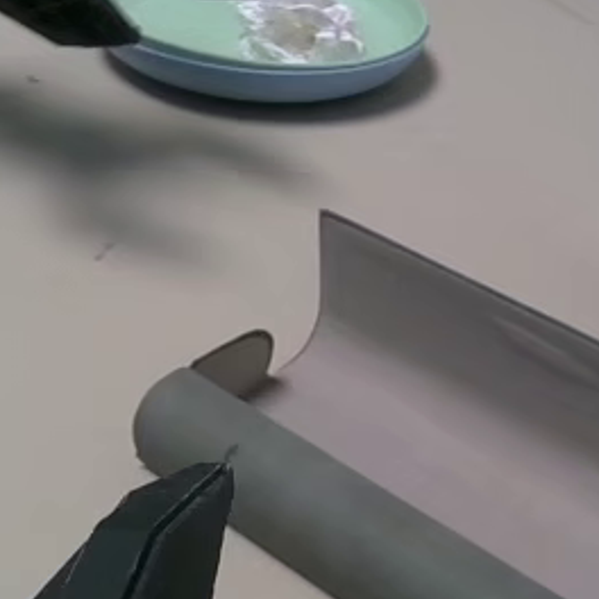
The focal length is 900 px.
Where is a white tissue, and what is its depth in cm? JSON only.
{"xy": [300, 26], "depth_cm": 45.1}
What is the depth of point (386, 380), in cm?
30.2
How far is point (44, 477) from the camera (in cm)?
25.2
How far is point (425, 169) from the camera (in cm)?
42.8
